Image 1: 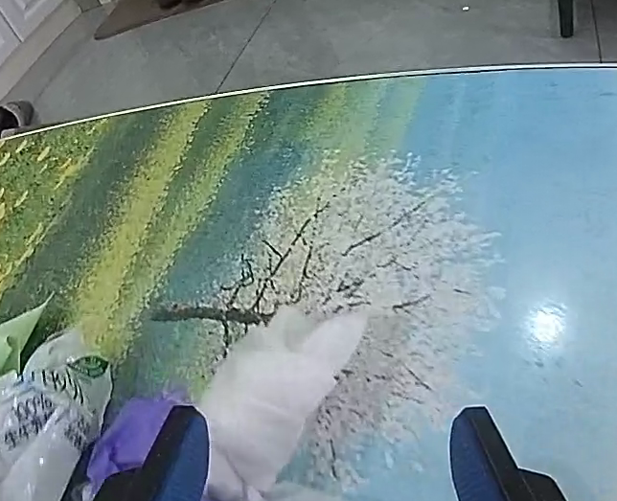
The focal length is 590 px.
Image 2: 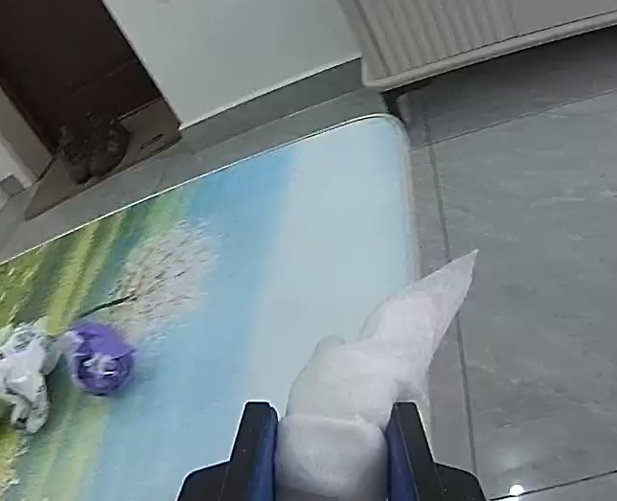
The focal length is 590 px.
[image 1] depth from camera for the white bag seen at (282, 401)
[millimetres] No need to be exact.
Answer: about 150 mm
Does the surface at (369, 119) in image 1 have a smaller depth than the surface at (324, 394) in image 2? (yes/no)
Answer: no
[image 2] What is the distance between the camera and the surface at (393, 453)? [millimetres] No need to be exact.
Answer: about 103 mm
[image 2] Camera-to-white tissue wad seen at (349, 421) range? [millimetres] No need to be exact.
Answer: about 107 mm
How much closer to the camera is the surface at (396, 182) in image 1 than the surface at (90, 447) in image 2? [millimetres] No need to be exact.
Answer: 100 mm
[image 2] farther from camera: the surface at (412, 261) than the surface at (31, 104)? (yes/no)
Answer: no
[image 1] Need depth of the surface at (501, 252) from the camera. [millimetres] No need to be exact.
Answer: about 178 mm
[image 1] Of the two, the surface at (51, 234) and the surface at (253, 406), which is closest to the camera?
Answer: the surface at (253, 406)
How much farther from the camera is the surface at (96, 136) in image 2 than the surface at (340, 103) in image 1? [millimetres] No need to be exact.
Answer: 1736 mm
